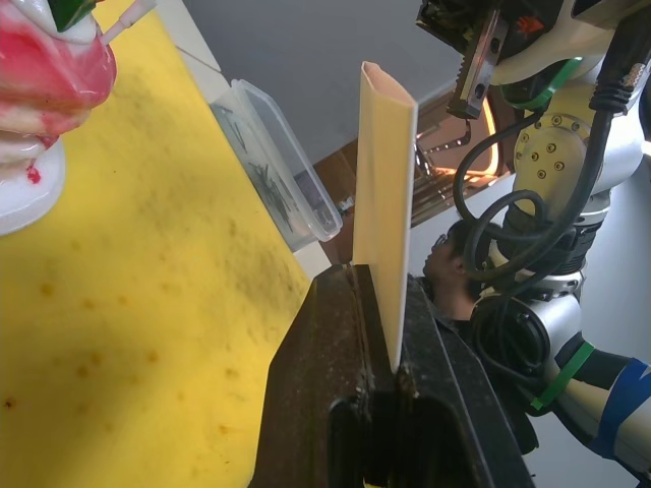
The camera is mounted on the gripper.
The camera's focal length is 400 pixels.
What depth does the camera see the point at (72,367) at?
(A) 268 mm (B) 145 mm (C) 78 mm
B
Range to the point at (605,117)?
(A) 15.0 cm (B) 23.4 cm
A
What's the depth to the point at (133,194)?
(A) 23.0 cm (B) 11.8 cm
A
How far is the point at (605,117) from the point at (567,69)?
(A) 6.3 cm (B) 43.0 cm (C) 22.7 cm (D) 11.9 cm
A
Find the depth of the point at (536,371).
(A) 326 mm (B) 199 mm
A
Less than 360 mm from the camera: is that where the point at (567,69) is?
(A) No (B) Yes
B
